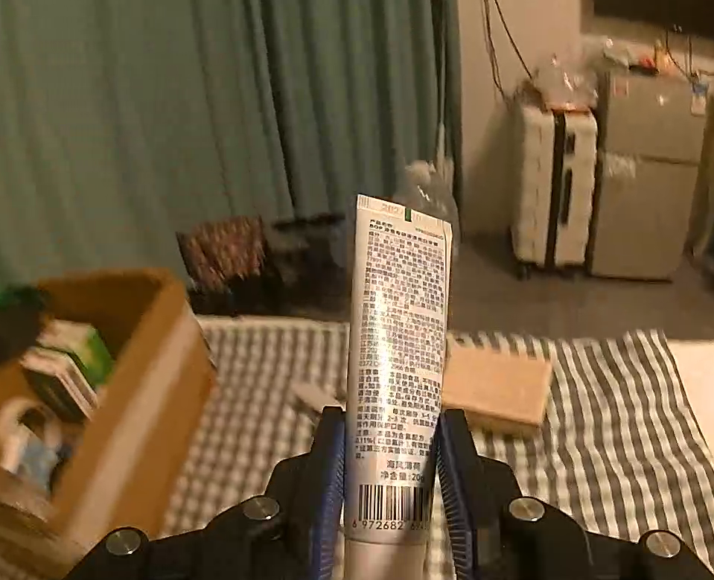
* **deeper object, the spot at (x=424, y=517) vs the spot at (x=71, y=431):** The spot at (x=71, y=431).
* **the spot at (x=462, y=321) z-depth:** 147.4 cm.
* **direct distance the spot at (x=692, y=269)–the spot at (x=450, y=103):** 124.9 cm.
* **the spot at (x=342, y=351) camera depth:** 48.9 cm.
